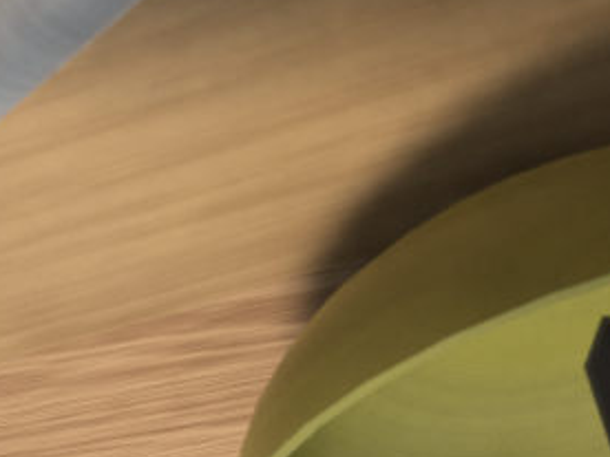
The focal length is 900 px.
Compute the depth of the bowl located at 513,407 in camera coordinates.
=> 27 centimetres
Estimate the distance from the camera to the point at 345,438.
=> 25 centimetres
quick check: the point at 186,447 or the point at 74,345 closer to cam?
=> the point at 74,345
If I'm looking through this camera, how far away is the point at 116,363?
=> 23 centimetres
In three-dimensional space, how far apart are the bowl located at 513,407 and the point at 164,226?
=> 13 centimetres
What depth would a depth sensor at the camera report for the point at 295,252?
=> 21 centimetres
